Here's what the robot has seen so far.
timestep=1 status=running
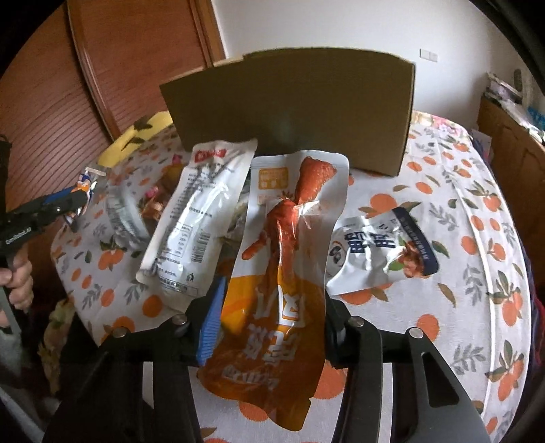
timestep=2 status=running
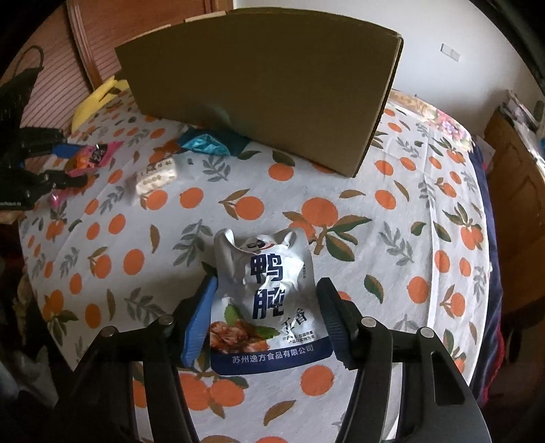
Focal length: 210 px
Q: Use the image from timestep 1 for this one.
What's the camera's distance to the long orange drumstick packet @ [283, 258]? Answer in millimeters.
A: 105
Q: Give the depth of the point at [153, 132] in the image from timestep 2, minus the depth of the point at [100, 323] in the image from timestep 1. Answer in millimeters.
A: 82
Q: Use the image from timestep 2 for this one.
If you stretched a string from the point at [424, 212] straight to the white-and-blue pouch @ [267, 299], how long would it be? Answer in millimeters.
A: 156
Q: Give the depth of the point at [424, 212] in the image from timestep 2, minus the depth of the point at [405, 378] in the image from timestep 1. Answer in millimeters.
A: 102
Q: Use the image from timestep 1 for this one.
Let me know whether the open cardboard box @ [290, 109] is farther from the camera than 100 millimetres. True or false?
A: true
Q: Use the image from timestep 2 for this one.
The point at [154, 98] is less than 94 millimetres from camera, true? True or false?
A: false
